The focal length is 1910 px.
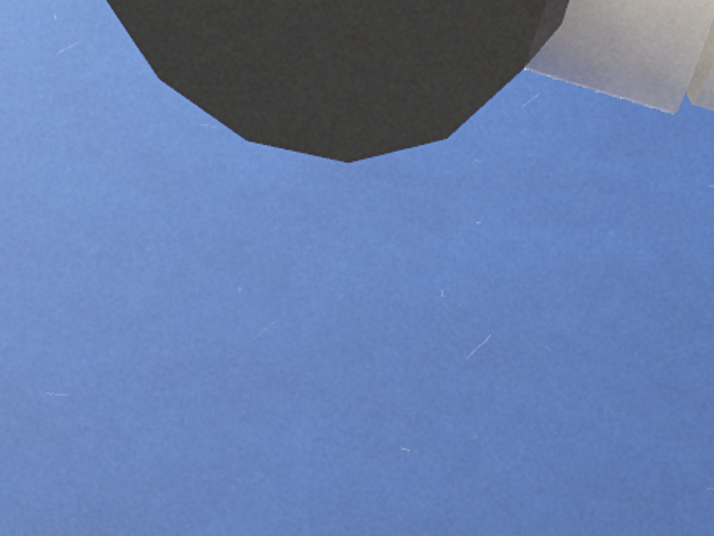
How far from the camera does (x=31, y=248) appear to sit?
886 millimetres

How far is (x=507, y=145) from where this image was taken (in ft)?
3.31

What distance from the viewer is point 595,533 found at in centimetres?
72.0

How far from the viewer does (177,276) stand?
0.87 m

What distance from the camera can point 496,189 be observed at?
96.4 centimetres

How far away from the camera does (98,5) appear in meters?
1.15

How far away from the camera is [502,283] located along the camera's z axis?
0.88m

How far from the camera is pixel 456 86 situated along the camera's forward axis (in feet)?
1.18

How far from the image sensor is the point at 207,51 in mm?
377
